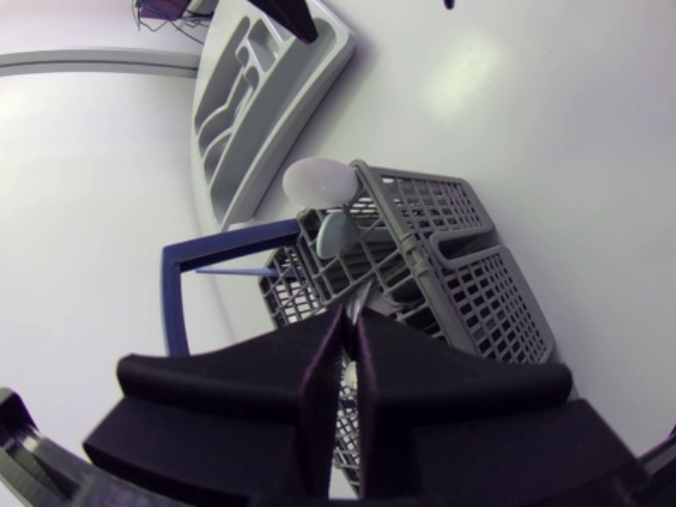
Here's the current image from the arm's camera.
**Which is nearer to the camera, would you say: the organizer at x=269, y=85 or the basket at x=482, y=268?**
The basket

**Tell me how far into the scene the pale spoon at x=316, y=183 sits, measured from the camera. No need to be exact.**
144 mm

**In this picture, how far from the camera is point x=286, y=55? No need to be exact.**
332 mm

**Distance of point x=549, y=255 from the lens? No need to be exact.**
189 mm

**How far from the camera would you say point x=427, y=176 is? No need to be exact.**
192 mm

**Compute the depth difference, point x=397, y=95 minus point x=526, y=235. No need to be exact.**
67 mm

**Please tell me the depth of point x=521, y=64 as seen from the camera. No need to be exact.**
176 mm

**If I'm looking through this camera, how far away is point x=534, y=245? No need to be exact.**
197 mm

